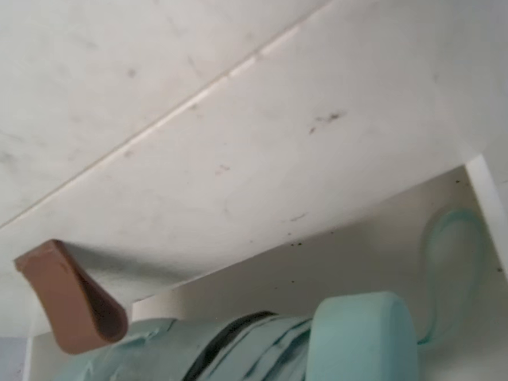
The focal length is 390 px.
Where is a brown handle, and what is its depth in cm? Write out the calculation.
Pixel: (88, 319)
Edges: (45, 242), (101, 346)
Size in the image = sqrt((101 - 45)**2 + (346 - 242)**2) = 118 px
True size ~ 3.2 cm
Depth = focal length * true size / size in the image = 390 * 3.2 / 118 = 10.6 cm
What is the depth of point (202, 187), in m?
0.10
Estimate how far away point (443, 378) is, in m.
0.17
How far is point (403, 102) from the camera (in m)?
0.08
